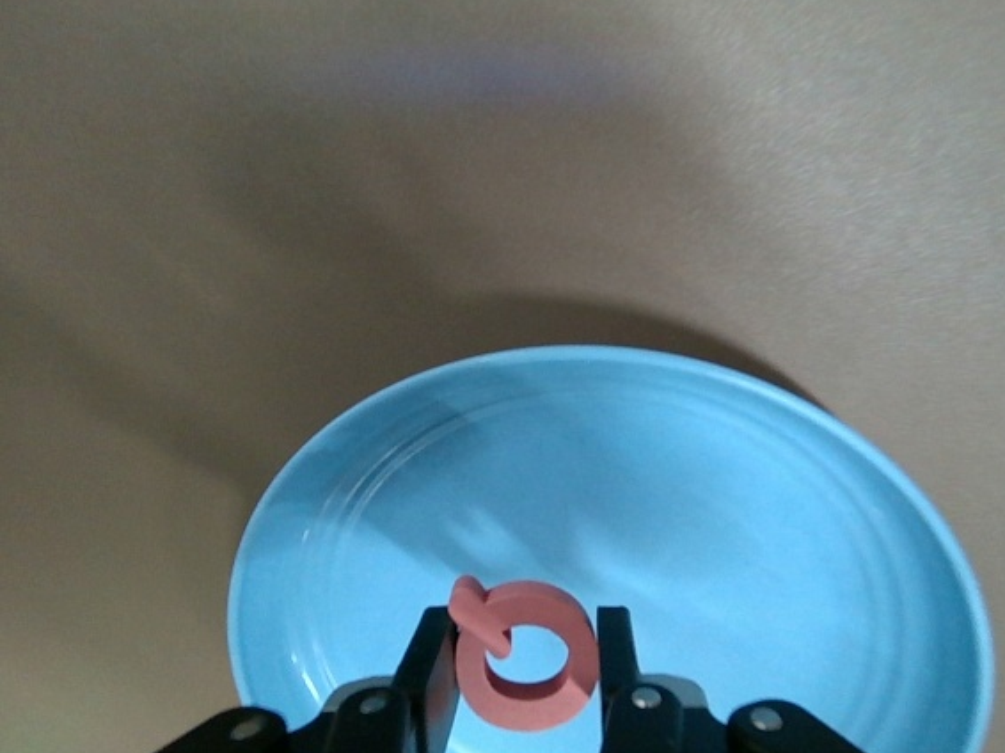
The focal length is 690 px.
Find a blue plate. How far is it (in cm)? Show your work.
Pixel: (661, 485)
Edges: (254, 512), (981, 600)
Size in the image = √((981 − 254)² + (600 − 512)²) = 732 px
Physical size ≈ 16.9 cm
Depth = focal length × physical size ÷ size in the image = 690 × 16.9 ÷ 732 = 15.9 cm
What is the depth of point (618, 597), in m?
0.189
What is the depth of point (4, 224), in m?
0.172
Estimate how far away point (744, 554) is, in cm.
17.9
